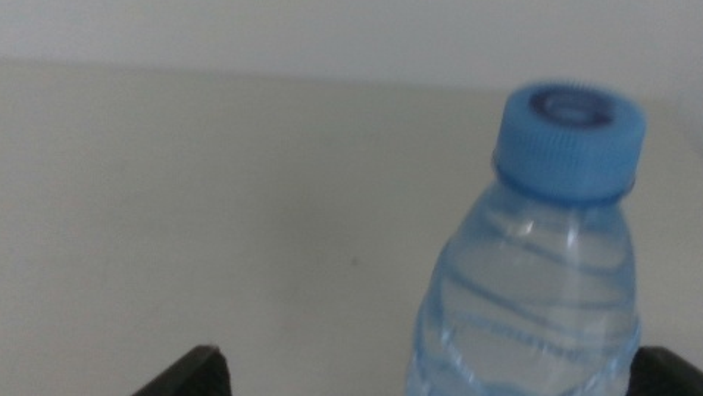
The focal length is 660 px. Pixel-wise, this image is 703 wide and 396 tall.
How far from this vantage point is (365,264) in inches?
14.06

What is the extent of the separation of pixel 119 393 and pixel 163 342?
3.2 cm

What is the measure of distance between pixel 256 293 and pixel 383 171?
0.140 meters

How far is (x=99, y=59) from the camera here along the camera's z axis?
1.787ft

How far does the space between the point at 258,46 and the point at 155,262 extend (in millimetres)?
234

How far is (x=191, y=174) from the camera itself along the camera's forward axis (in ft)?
1.413

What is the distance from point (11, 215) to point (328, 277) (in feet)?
0.618

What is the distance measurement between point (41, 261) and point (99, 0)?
244 mm

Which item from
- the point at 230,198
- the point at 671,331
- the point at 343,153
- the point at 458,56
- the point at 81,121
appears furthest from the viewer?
the point at 458,56

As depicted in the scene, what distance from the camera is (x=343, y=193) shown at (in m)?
0.416

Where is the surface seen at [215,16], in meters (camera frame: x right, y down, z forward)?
(-0.103, -0.138, 0.518)

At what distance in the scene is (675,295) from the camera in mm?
339

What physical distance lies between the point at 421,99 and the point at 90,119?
24.7 centimetres

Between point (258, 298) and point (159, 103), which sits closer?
point (258, 298)

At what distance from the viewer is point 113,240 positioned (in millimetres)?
372

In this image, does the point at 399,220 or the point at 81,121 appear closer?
the point at 399,220

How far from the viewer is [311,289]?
1.112 ft

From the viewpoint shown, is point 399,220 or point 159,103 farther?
point 159,103

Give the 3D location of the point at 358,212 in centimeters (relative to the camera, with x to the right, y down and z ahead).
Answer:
(0.4, 0.9, 39.8)

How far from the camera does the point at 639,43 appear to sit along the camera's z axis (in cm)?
50.7

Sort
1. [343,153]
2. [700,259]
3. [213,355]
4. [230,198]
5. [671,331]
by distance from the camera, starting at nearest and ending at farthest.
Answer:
1. [213,355]
2. [671,331]
3. [700,259]
4. [230,198]
5. [343,153]

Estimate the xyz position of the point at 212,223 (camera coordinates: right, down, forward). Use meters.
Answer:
(-0.080, 0.014, 0.387)

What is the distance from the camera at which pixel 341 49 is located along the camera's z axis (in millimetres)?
527
